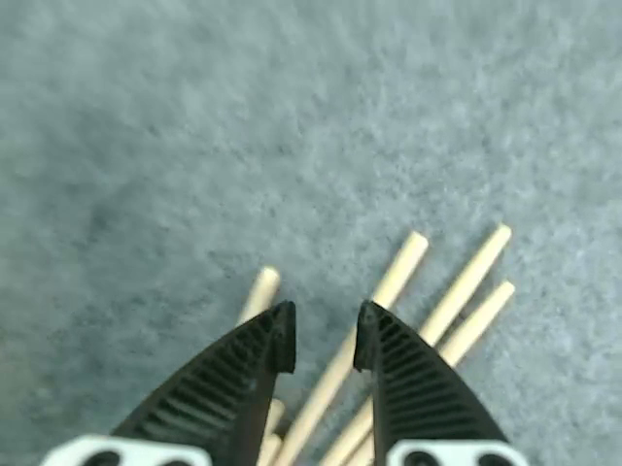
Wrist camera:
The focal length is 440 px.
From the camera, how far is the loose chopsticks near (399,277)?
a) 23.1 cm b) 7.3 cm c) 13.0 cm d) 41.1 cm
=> c
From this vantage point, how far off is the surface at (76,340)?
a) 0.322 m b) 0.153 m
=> b
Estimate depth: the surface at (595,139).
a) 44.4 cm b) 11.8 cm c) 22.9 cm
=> b
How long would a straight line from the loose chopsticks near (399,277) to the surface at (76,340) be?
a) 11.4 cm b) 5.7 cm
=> a
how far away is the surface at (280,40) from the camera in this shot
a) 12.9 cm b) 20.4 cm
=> a
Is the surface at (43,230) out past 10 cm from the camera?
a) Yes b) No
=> a
